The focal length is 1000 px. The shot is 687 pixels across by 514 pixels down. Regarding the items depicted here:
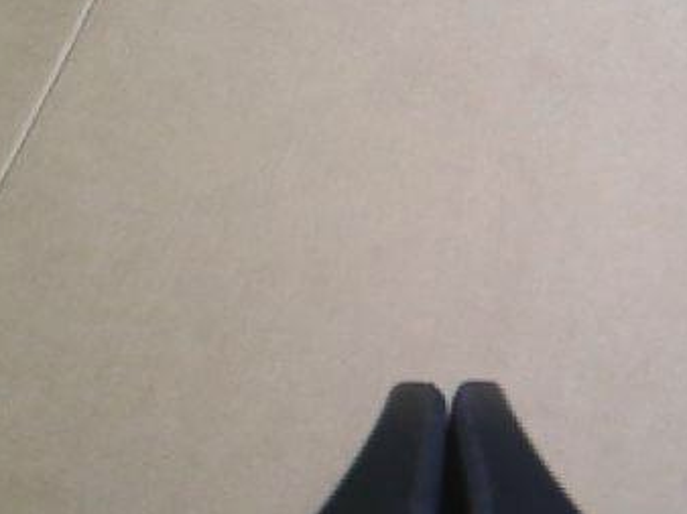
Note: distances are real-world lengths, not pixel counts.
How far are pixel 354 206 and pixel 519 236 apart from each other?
5.7cm

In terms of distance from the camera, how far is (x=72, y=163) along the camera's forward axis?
34.9 centimetres

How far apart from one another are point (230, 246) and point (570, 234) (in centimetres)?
11.4

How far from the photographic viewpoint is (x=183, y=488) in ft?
1.024

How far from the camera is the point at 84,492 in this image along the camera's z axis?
313 mm

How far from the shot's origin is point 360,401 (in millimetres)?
319

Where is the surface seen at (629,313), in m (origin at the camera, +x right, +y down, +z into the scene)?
(0.094, 0.019, 0.326)

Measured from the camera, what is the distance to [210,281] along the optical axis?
0.334 meters

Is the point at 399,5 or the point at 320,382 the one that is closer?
the point at 320,382

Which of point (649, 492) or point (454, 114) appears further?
point (454, 114)

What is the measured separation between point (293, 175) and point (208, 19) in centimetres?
7.0

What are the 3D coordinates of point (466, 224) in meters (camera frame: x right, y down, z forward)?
(0.042, -0.011, 0.338)

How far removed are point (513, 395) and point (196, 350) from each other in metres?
0.101

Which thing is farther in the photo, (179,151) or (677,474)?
(179,151)

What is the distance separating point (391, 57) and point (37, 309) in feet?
0.481

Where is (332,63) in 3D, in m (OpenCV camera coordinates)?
(-0.004, -0.070, 0.359)

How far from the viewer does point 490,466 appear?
0.097m

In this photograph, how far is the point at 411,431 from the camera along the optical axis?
4.13 inches

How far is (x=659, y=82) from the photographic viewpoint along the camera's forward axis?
0.353m

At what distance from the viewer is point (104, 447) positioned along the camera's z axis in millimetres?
317

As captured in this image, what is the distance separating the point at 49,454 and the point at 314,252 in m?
0.100
